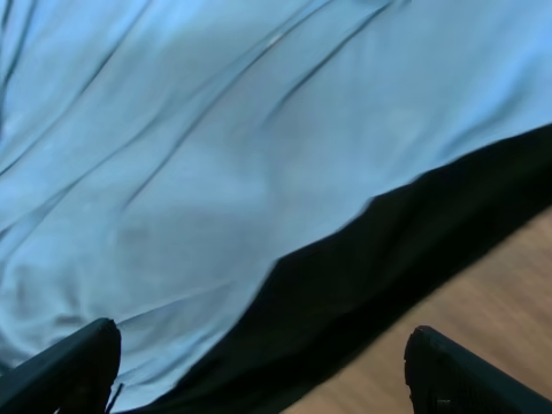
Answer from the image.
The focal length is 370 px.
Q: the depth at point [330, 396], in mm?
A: approx. 220 mm
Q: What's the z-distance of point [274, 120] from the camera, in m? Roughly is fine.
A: approx. 0.18 m
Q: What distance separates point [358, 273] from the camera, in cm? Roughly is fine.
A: approx. 20 cm
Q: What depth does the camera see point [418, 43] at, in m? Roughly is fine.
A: approx. 0.17 m
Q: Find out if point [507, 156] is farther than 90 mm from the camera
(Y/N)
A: Y
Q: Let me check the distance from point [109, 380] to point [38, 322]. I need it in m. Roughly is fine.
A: approx. 0.14 m
